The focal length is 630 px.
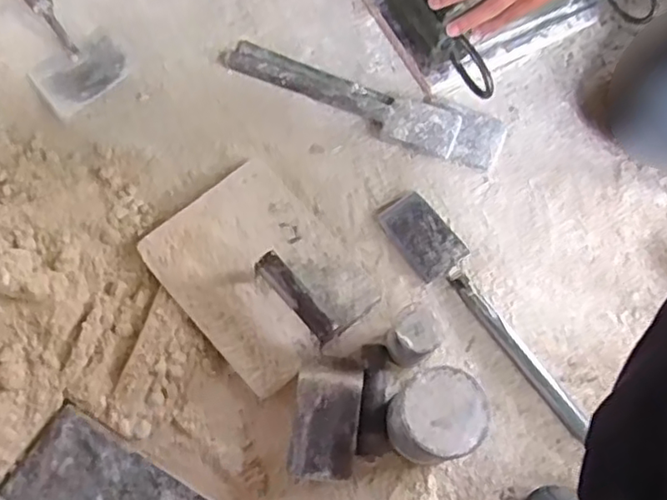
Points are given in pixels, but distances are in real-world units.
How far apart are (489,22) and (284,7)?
0.253 meters

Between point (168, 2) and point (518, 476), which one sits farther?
point (168, 2)

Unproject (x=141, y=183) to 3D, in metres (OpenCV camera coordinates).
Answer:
(-0.210, -0.072, 0.690)

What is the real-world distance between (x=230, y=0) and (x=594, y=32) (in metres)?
0.446

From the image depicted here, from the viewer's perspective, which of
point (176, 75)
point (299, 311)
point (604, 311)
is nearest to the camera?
point (299, 311)

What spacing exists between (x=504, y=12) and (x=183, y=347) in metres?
0.463

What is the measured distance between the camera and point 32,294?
57.9cm

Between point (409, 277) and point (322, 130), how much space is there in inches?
7.73

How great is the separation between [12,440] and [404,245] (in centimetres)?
41.6

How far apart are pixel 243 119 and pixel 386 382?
335 mm

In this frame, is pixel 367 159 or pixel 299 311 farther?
pixel 367 159

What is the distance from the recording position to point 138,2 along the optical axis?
76.9cm

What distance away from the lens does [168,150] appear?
70.9 centimetres

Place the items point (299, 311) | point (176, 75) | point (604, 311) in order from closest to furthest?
1. point (299, 311)
2. point (604, 311)
3. point (176, 75)

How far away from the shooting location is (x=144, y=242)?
2.108ft

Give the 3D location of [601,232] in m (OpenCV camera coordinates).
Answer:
(0.290, -0.018, 0.682)

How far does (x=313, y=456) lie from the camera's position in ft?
1.805

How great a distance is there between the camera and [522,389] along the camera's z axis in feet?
2.071

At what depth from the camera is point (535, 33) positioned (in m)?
0.747

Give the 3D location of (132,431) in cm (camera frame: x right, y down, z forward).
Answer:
(-18.9, 17.1, 59.5)

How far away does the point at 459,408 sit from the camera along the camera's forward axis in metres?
0.523

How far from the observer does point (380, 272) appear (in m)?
0.666
